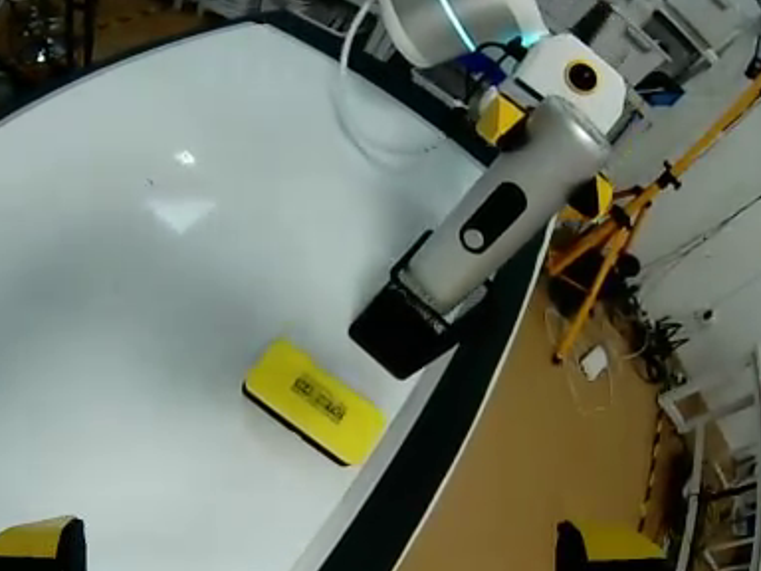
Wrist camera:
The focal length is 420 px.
Teleop here, how wide is the yellow eraser near column 286, row 385 so I can set the jaws?
about 5.4 cm
Quick one: depth of the yellow eraser near column 286, row 385?
about 31.6 cm
How long is the yellow eraser near column 286, row 385, as best you can tell?
about 11.0 cm
